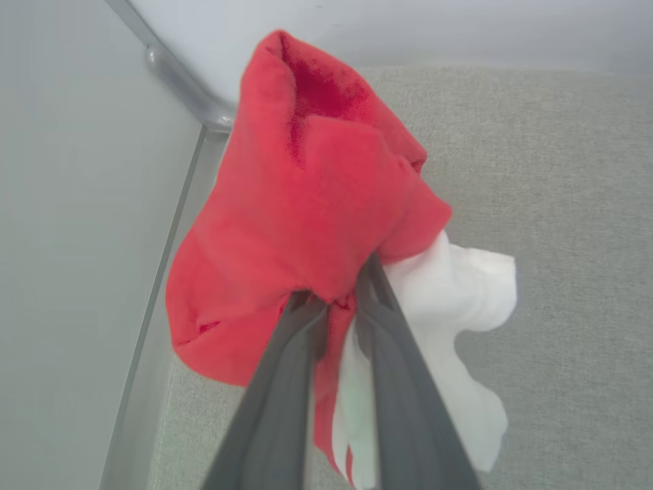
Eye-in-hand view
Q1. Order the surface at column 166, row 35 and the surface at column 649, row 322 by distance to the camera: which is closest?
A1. The surface at column 649, row 322.

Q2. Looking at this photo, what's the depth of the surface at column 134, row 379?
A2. Approximately 55.3 cm.

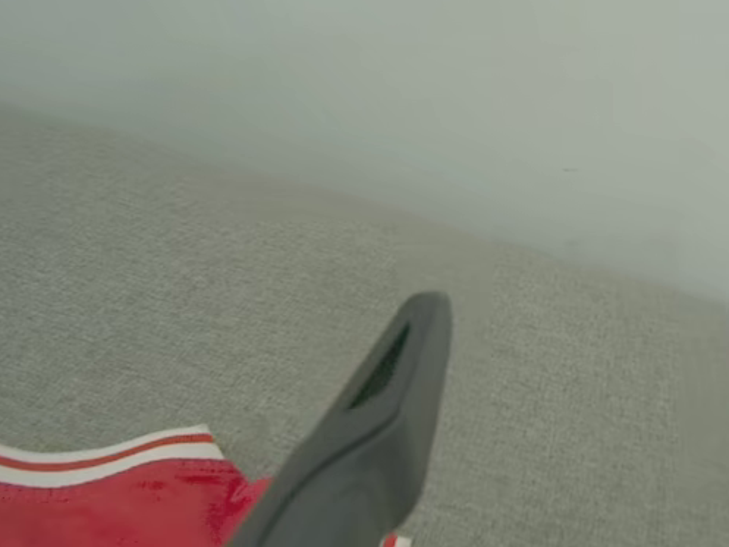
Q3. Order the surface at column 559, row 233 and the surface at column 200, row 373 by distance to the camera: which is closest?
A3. The surface at column 200, row 373.

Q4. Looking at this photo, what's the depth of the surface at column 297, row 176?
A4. Approximately 66.8 cm.

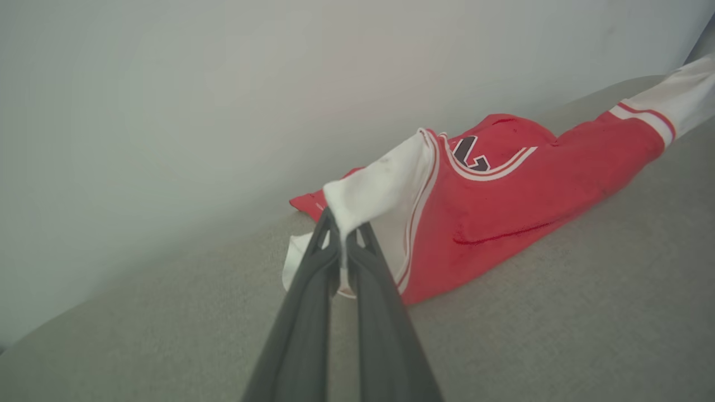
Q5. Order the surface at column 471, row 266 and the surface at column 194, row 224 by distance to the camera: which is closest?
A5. The surface at column 471, row 266.

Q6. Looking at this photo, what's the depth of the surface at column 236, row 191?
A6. Approximately 46.2 cm.

